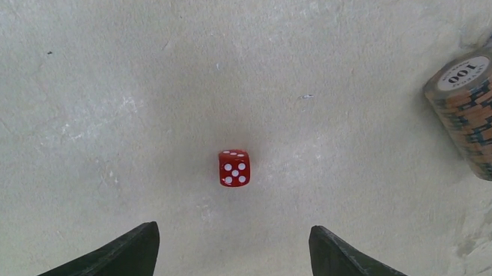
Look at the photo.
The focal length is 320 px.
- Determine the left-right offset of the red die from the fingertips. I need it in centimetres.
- 0.2 centimeters to the left
